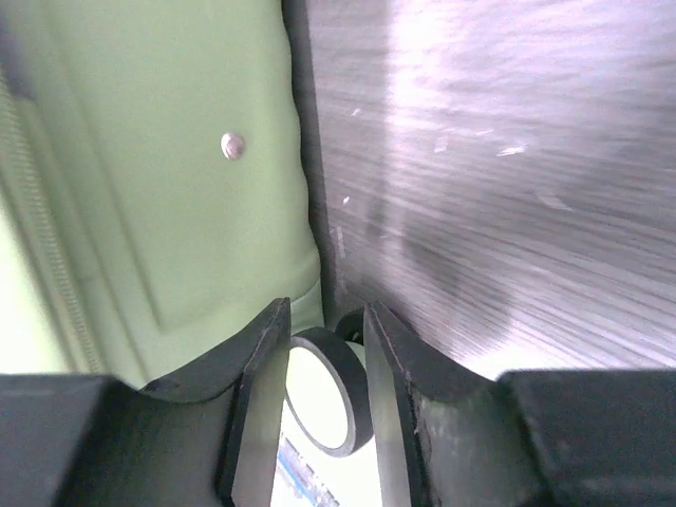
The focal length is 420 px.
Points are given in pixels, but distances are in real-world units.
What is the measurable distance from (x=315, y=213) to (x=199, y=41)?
9.5 centimetres

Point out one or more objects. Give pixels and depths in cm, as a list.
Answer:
- black wheel (330, 407): 16.7 cm

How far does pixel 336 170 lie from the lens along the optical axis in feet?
0.615

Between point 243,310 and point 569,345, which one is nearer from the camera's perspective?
point 569,345

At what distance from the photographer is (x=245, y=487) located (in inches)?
3.02

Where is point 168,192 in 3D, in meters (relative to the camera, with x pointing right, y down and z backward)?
(-0.062, -0.025, -0.158)

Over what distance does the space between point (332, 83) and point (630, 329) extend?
13.4cm

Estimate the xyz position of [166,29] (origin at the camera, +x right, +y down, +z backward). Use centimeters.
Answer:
(-5.8, -7.9, -14.2)

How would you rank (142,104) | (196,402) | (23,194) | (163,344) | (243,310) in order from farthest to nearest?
1. (243,310)
2. (163,344)
3. (142,104)
4. (23,194)
5. (196,402)

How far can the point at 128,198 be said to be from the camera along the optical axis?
0.149m

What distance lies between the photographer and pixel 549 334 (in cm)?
12.9

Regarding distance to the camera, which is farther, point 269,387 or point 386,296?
point 386,296

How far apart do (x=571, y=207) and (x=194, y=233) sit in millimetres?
132

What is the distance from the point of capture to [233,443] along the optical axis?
0.067 m

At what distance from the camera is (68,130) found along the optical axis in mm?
132

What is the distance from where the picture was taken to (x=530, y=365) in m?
0.139

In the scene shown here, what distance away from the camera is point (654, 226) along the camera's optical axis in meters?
0.096

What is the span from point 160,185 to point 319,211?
0.081 metres
